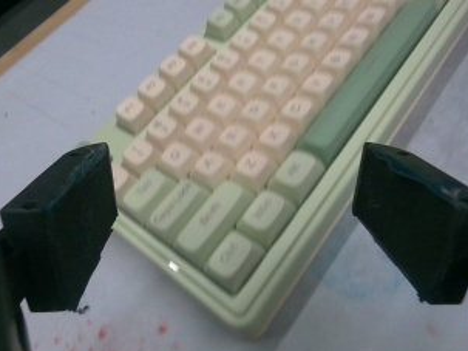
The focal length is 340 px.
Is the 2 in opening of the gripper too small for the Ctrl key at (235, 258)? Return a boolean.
false
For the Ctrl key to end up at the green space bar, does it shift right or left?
right
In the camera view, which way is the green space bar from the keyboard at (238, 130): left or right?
right
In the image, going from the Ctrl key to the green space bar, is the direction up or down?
up
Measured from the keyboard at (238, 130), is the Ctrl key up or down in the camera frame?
down
